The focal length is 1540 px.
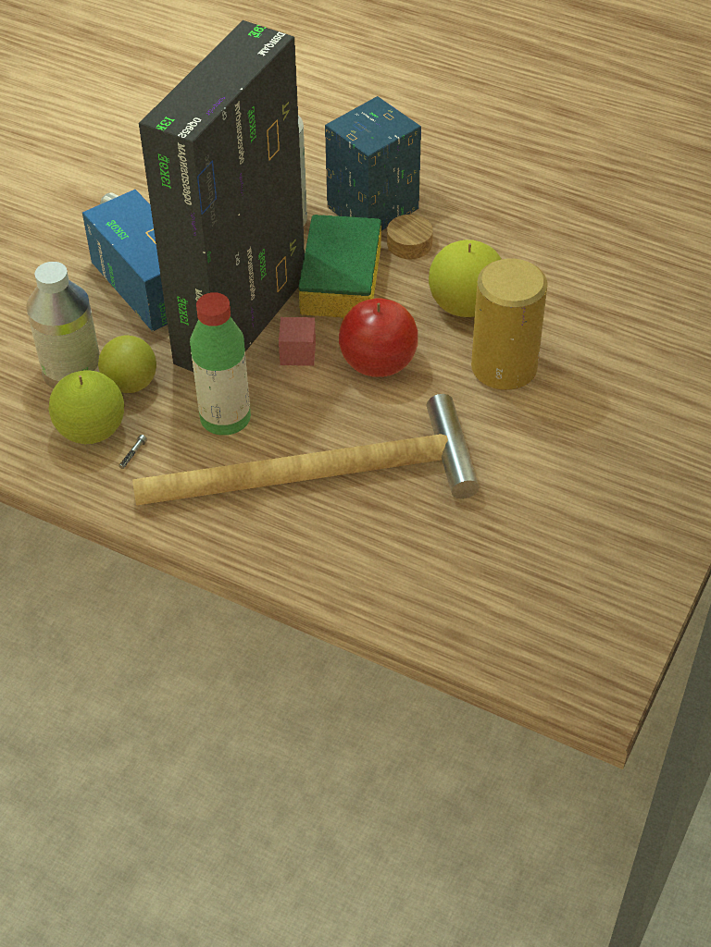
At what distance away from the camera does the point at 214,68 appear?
4.480ft

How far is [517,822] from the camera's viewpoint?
1.915 m

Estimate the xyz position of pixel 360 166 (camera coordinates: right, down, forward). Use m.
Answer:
(0.005, -0.319, 1.602)

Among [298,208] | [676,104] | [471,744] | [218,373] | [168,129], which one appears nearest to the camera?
[168,129]

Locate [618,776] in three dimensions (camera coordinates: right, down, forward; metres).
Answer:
(0.334, 0.385, 1.955)

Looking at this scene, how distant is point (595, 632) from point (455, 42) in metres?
0.872

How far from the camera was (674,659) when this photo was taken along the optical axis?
206.4 centimetres

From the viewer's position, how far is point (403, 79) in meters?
1.846

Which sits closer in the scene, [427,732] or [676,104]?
[676,104]

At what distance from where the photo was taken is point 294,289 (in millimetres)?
1612

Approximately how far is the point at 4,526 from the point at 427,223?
2.894 feet

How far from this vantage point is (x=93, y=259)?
1636 mm

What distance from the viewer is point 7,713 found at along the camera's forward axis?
2020mm

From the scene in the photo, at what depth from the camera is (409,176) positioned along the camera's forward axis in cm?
164.9

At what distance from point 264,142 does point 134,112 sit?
0.443 metres

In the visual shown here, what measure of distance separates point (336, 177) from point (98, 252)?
0.873ft

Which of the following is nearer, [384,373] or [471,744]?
[384,373]
